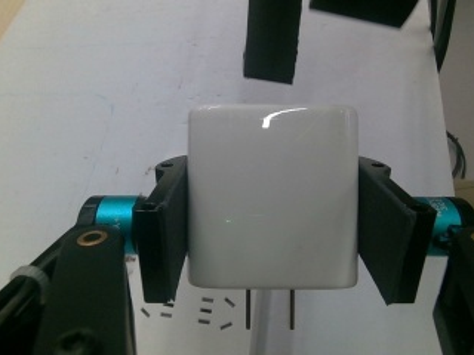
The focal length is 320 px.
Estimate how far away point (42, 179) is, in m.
0.299
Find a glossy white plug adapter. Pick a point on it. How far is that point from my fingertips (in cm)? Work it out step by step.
Where the fingertips would meet: at (267, 198), depth ≈ 11.4 cm
Glossy white plug adapter: at (273, 153), depth ≈ 7.8 cm
Ahead = object depth − fingertip depth = 7.8 − 11.4 = -3.6 cm
Right of the fingertips ≈ -0.2 cm
Down from the fingertips ≈ -1.3 cm
Straight-line distance = √(ahead² + right² + down²) = √((-3.6)² + (-0.2)² + (-1.3)²) = 3.8 cm
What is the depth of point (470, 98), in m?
1.019
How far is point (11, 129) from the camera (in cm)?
33.4
